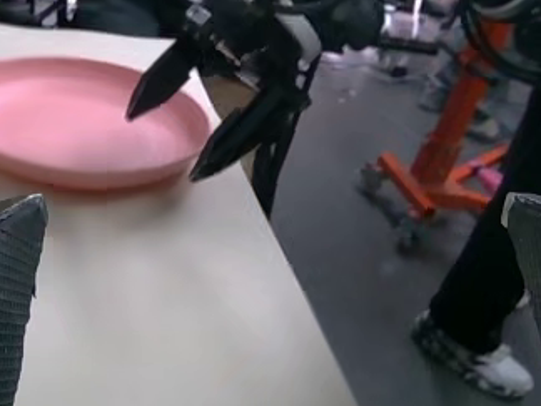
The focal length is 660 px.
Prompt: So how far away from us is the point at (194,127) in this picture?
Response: 0.512 meters

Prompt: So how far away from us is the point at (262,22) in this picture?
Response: 0.385 meters

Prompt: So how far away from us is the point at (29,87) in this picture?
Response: 0.531 meters

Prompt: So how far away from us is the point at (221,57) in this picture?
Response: 0.429 meters

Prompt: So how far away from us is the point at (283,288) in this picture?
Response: 0.391 meters

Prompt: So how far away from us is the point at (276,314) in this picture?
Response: 0.368 meters

